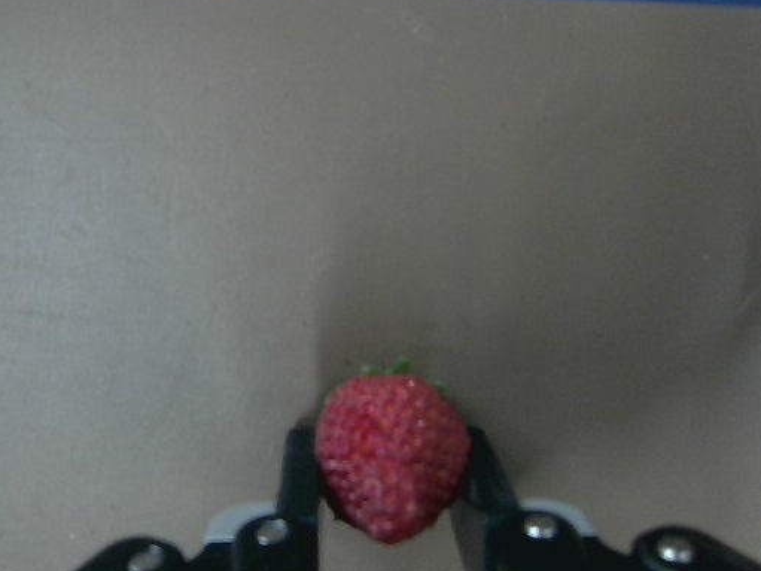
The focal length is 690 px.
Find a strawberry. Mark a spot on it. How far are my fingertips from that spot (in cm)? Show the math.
Where the fingertips would meet: pixel (385, 472), depth ≈ 16.0 cm
Strawberry: pixel (392, 443), depth ≈ 12.9 cm
Forward = object depth - fingertip depth = 12.9 - 16.0 = -3.1 cm
Right of the fingertips ≈ -0.1 cm
Down from the fingertips ≈ -1.6 cm
Straight-line distance = sqrt(forward^2 + right^2 + down^2) = sqrt((-3.1)^2 + (-0.1)^2 + (-1.6)^2) = 3.5 cm
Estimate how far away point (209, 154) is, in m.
0.140
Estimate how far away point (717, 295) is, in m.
0.143
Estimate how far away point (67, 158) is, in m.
0.141
